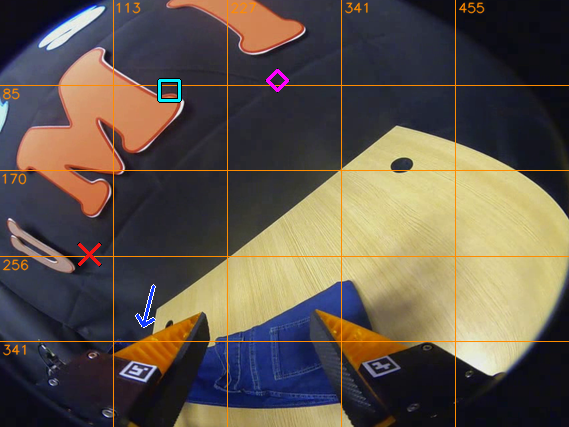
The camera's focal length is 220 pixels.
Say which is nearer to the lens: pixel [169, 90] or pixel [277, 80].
Pixel [169, 90]

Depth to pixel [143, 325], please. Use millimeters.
614 mm

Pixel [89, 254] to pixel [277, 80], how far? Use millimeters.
695 mm

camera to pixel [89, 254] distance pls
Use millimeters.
402 mm

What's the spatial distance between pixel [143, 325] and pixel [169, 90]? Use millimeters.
921 mm

